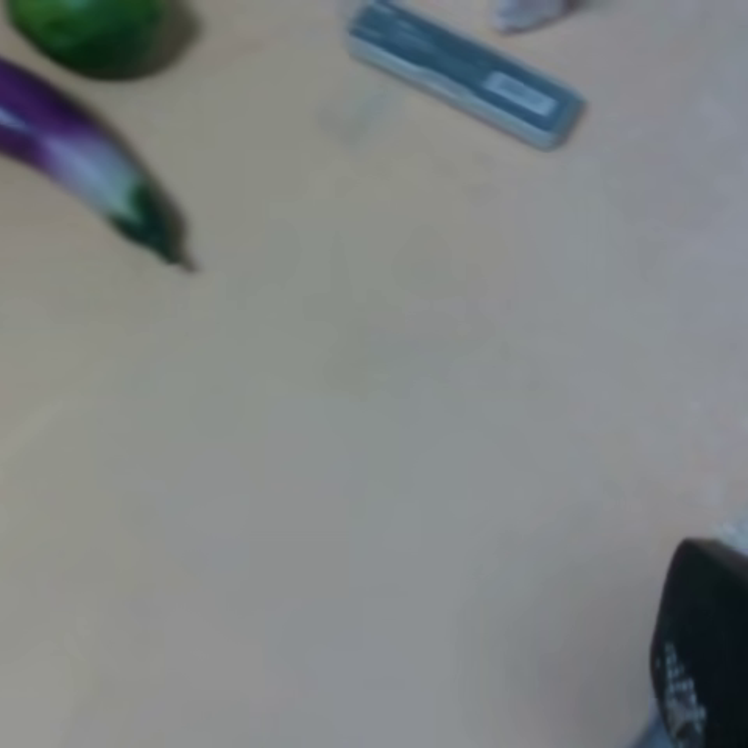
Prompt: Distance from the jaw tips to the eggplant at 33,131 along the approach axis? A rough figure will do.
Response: ~15in

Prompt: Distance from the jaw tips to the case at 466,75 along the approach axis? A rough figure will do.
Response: ~16in

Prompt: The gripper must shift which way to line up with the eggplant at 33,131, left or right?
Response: left

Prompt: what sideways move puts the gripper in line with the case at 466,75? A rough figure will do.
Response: right 4in

